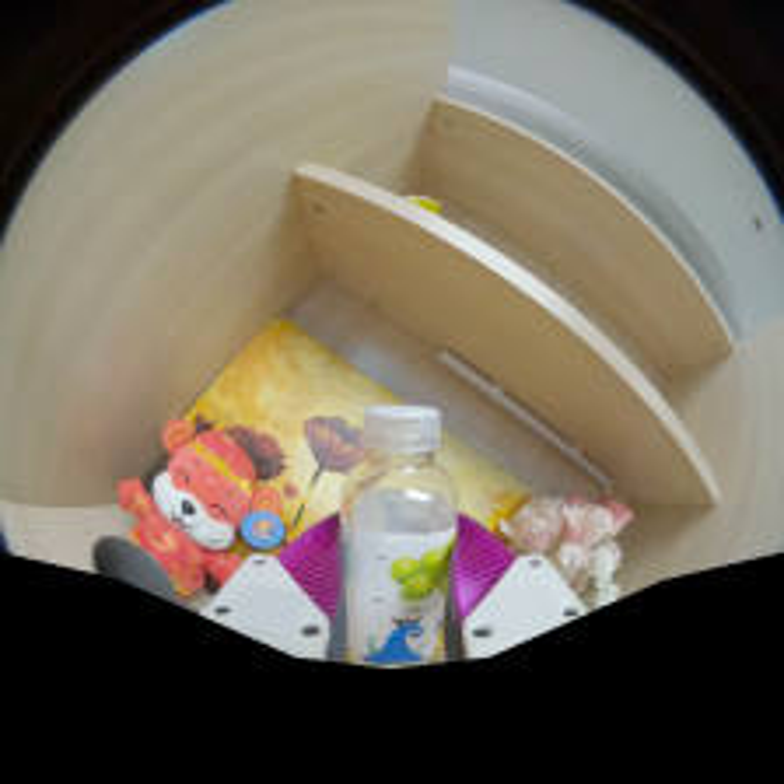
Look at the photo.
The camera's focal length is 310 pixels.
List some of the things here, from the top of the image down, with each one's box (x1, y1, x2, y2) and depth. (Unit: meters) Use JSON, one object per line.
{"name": "yellow object", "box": [406, 196, 441, 214], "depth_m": 0.286}
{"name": "yellow floral painting", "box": [186, 318, 532, 539], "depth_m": 0.418}
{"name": "red plush toy", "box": [119, 420, 284, 598], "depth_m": 0.240}
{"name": "yellow object", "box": [486, 490, 532, 536], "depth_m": 0.406}
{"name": "pink artificial flower", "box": [511, 497, 564, 556], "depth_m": 0.292}
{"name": "pink artificial flower", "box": [598, 497, 634, 536], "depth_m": 0.270}
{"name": "pink artificial flower", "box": [564, 504, 616, 550], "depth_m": 0.269}
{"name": "pink artificial flower", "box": [556, 542, 595, 595], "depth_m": 0.236}

